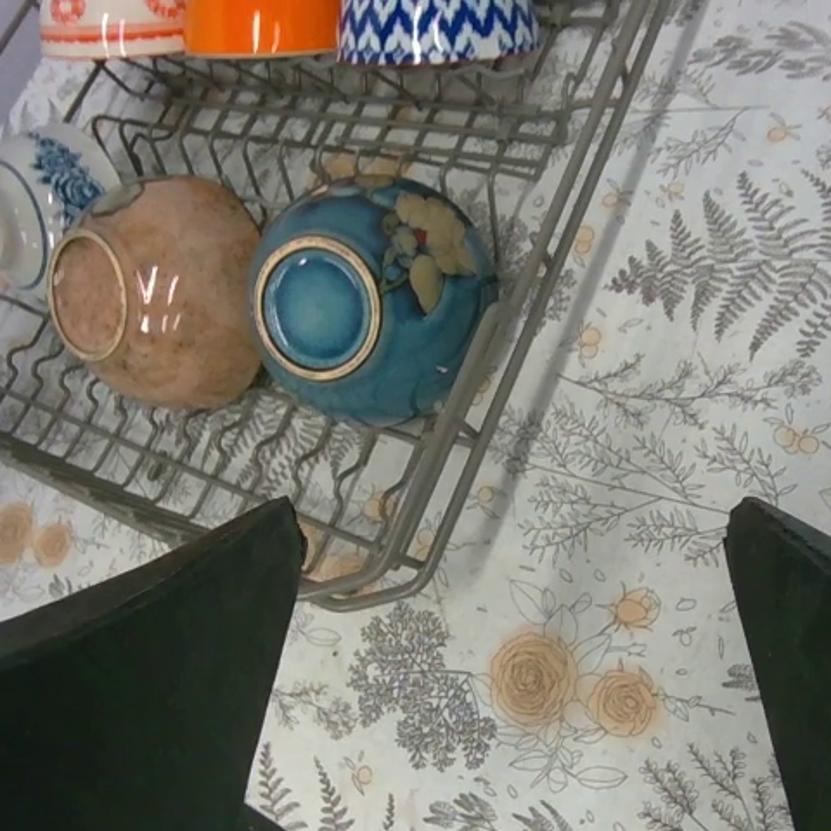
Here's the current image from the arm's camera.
### Looking at the image, how far left or right of the fingertips is the brown bowl located at (149,260), in centimetres? Roughly is fine. Tell me briefly.
Looks like 18 cm to the left.

### How far do I shift left or right to line up with the dark blue bowl located at (373,286), in centimetres? Roughly is fine. Tell me briefly.
My estimate is 6 cm to the left.

### Report the distance the brown bowl located at (149,260) lies ahead of the fingertips along the gripper's heading. (in centimetres) Roughly is fine. Tell me briefly.
Roughly 21 cm ahead of the tips.

